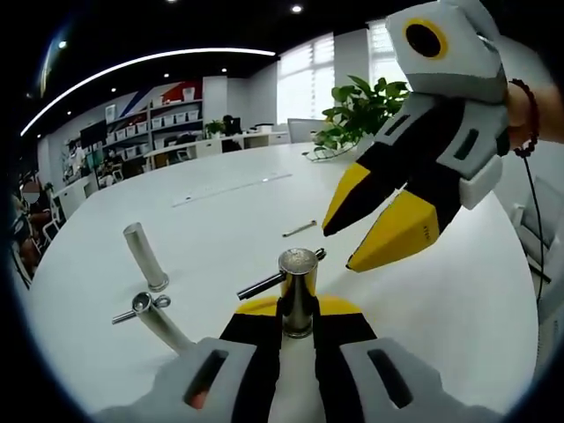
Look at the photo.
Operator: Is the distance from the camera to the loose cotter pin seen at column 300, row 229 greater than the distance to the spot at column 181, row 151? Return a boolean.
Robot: False
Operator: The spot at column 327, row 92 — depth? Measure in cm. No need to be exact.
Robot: About 274 cm.
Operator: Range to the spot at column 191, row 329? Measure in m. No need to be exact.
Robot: About 0.11 m.
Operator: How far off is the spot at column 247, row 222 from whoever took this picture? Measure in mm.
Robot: About 253 mm.
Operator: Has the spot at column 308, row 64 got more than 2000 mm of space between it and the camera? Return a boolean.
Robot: True
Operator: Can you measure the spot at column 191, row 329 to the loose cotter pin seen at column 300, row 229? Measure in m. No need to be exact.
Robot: About 0.17 m.
